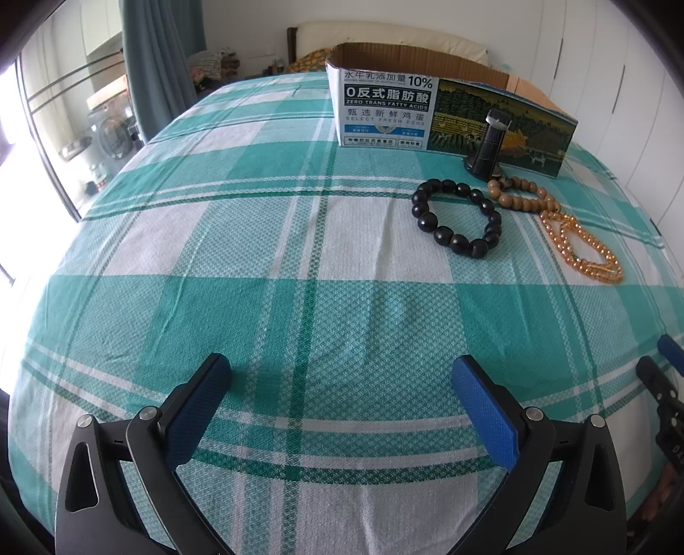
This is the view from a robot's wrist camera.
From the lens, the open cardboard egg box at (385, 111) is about 20.1 cm away.
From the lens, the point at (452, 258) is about 15.1 cm away.
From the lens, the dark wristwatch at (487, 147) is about 17.3 cm away.
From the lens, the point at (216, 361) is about 9.9 cm away.
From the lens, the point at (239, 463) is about 8.6 cm away.
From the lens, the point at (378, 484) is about 8.2 cm away.
